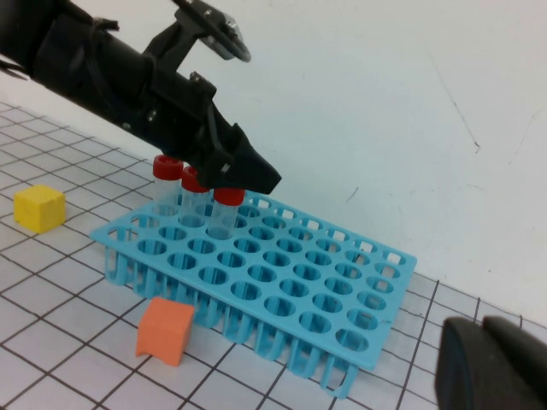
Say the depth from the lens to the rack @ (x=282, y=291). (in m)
Approximately 0.44 m.
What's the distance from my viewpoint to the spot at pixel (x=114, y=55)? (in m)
Its depth is about 0.35 m.
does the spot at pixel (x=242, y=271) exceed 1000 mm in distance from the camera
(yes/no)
No
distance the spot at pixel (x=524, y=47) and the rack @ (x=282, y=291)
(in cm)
Around 33 cm.
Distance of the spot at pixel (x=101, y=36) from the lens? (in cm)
Looks like 34 cm.
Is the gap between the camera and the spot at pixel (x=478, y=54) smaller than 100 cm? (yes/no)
Yes
